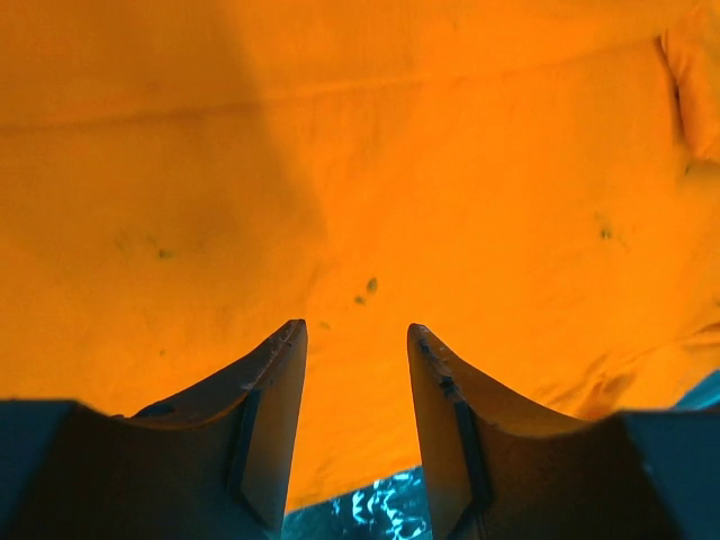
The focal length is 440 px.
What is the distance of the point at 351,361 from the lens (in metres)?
0.231

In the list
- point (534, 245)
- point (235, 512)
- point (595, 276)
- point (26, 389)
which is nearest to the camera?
point (235, 512)

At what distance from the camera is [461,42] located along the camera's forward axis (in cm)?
17.6

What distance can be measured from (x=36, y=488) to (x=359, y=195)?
16.8 cm

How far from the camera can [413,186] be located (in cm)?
19.8

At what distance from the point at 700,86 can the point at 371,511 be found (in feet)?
1.061

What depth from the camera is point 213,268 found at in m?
0.181

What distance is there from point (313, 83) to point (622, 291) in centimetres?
24.5

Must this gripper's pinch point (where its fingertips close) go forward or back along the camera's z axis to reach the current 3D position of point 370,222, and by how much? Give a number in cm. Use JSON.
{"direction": "forward", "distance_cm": 4.9}

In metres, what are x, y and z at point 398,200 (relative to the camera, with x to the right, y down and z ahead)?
(0.017, -0.033, 0.198)

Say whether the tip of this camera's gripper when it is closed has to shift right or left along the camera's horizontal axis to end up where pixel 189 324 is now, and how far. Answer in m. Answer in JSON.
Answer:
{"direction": "left", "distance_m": 0.072}

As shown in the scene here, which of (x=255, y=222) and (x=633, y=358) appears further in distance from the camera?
(x=633, y=358)

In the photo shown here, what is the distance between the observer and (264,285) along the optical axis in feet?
0.633

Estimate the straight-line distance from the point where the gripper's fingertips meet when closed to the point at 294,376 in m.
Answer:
0.037

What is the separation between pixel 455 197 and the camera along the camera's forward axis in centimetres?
20.9

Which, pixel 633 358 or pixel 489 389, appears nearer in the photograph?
pixel 489 389

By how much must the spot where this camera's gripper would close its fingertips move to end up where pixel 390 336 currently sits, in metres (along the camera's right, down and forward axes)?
(0.017, 0.014, 0.084)

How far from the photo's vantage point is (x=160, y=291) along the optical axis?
0.177m

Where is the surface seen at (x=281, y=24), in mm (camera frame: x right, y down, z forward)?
(-28, -86, 150)

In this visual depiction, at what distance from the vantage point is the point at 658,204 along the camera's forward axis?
0.265 meters

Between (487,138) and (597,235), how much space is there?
10.7 cm

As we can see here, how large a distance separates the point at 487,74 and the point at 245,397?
0.556 feet

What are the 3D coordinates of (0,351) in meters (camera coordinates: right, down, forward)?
(-0.138, 0.030, 0.165)

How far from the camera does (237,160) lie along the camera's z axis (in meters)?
0.166

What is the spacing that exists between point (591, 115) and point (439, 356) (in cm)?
17.5

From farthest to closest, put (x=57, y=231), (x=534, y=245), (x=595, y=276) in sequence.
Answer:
1. (x=595, y=276)
2. (x=534, y=245)
3. (x=57, y=231)

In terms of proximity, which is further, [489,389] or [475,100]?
[475,100]
